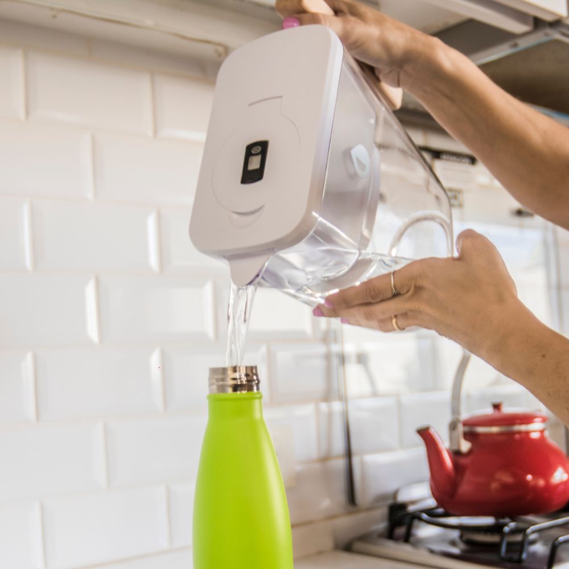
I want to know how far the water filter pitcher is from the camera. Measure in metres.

1.00

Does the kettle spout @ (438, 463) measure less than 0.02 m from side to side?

no

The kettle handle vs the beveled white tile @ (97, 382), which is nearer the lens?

beveled white tile

